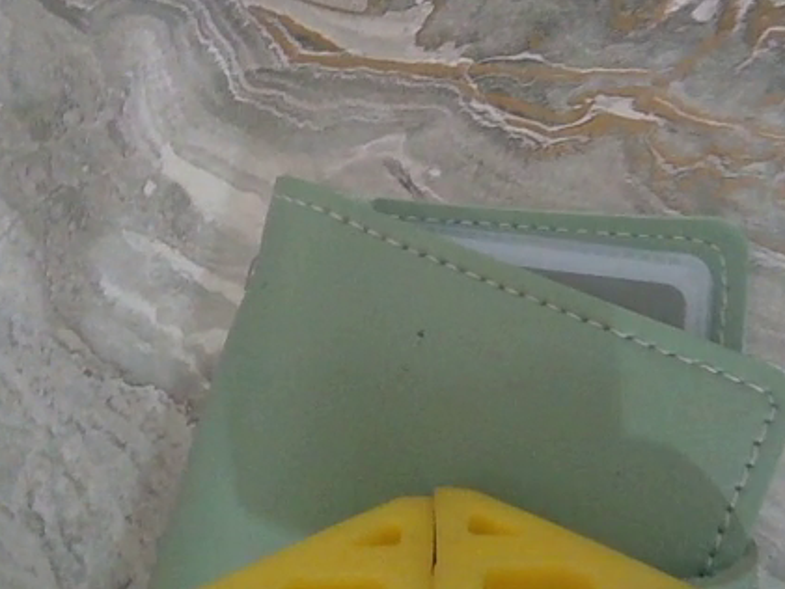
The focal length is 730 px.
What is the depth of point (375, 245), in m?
0.095
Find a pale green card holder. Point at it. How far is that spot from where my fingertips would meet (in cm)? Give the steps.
Where the fingertips would meet: pixel (434, 533), depth ~ 9.3 cm
Pale green card holder: pixel (399, 364), depth ~ 9.2 cm
Ahead = object depth - fingertip depth = 9.2 - 9.3 = -0.1 cm
Right of the fingertips ~ -0.4 cm
Down from the fingertips ~ -2.2 cm
Total distance = sqrt(ahead**2 + right**2 + down**2) = sqrt((-0.1)**2 + (-0.4)**2 + (-2.2)**2) = 2.2 cm
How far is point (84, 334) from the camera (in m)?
0.116
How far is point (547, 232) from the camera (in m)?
0.105
